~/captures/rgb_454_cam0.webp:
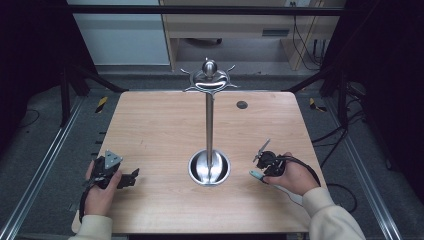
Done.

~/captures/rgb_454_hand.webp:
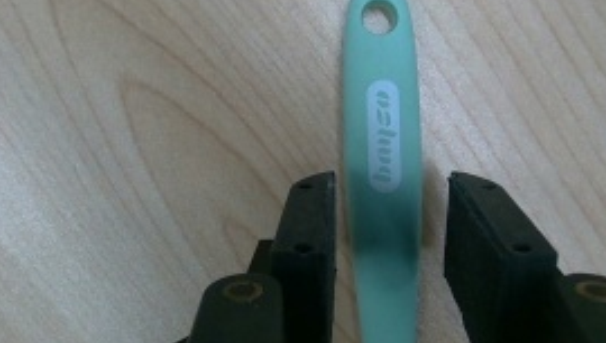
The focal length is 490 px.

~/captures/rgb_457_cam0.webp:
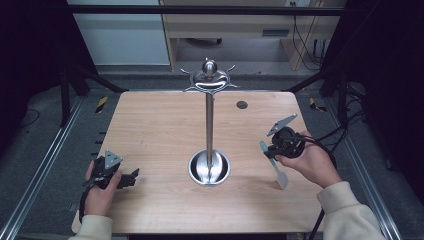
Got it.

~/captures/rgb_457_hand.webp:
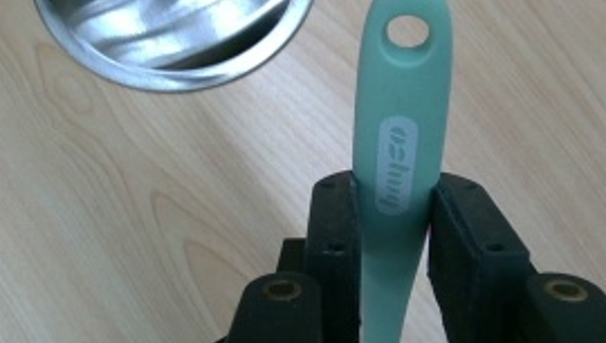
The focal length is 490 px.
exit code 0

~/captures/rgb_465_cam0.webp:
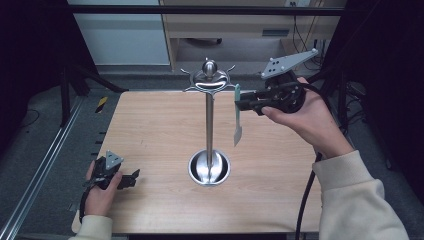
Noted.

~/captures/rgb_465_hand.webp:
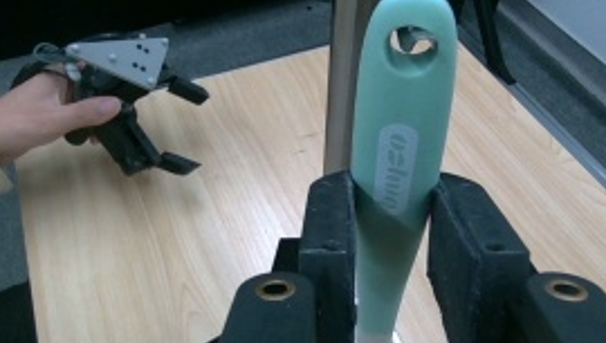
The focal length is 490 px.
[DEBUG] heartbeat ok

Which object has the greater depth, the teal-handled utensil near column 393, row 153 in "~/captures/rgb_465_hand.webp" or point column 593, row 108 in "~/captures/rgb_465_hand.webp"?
Point column 593, row 108 in "~/captures/rgb_465_hand.webp".
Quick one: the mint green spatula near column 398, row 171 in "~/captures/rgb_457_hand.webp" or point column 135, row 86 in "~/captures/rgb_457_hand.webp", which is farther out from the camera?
Point column 135, row 86 in "~/captures/rgb_457_hand.webp".
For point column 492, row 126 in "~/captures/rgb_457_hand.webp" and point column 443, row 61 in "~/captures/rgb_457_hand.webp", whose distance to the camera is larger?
Point column 492, row 126 in "~/captures/rgb_457_hand.webp".
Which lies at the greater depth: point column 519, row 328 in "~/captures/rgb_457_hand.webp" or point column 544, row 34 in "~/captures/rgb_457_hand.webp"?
Point column 544, row 34 in "~/captures/rgb_457_hand.webp".
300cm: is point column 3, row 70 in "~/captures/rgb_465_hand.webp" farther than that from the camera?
Nope.
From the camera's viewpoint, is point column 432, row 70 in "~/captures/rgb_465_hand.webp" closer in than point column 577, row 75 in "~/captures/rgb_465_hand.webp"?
Yep.
